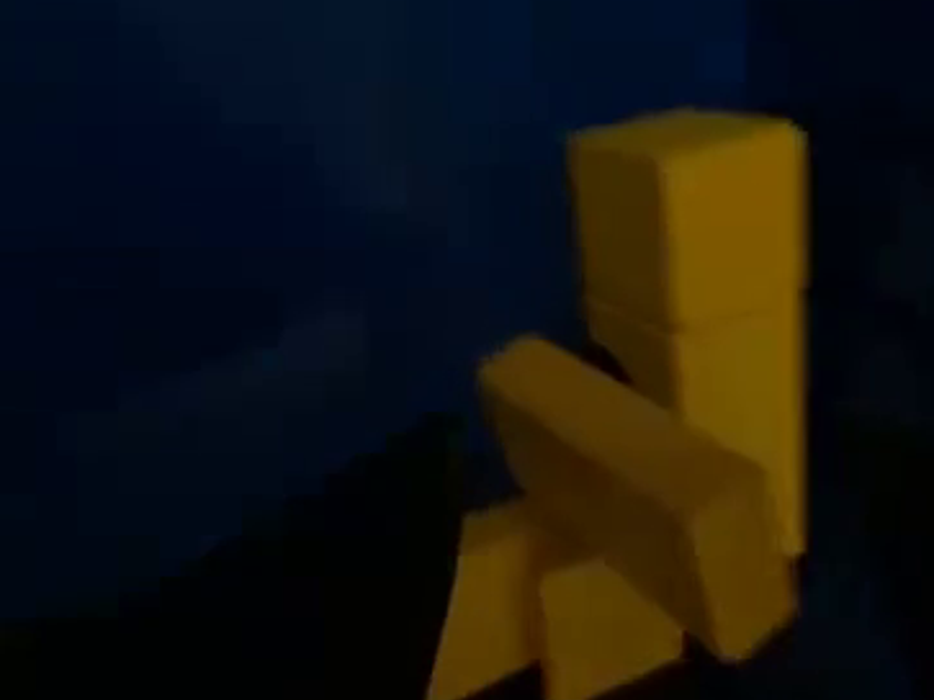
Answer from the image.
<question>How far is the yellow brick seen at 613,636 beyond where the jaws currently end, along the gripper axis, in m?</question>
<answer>0.021 m or so.</answer>
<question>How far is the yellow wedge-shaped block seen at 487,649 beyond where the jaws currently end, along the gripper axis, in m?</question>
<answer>0.017 m or so.</answer>
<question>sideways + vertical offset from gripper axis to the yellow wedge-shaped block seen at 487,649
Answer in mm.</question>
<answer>Go 26 mm left and 51 mm down.</answer>
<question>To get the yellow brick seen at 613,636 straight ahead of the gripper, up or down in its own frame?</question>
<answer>Move down.</answer>
